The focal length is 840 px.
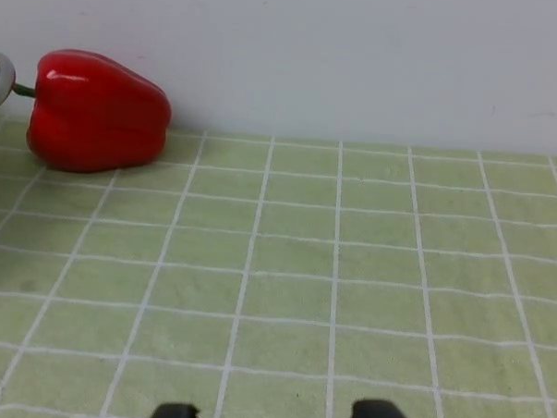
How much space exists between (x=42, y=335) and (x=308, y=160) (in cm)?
22.9

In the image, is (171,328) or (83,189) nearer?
(171,328)

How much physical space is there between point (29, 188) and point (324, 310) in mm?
208

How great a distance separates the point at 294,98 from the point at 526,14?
0.153m

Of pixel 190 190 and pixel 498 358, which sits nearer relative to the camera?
pixel 498 358

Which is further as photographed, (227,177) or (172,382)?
(227,177)

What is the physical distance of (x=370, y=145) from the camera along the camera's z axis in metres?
0.571

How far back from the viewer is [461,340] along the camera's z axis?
15.33 inches

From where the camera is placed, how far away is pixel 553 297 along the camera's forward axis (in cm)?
42.2

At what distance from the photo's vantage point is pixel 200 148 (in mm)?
561

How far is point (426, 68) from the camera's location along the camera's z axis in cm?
54.5

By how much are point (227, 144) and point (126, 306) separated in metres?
0.188

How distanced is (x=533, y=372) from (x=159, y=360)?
165 mm

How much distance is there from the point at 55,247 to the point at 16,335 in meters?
0.077

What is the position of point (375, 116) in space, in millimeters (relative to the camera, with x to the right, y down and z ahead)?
(65, -62, 566)

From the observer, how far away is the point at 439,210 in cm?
49.6

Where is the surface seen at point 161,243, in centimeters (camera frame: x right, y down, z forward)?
(-6.4, 1.9, 45.6)

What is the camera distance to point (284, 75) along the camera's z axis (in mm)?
556

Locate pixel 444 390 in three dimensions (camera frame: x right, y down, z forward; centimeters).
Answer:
(7.1, 7.8, 35.9)

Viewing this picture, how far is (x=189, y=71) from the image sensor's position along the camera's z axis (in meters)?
0.560

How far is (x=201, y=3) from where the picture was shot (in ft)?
1.755
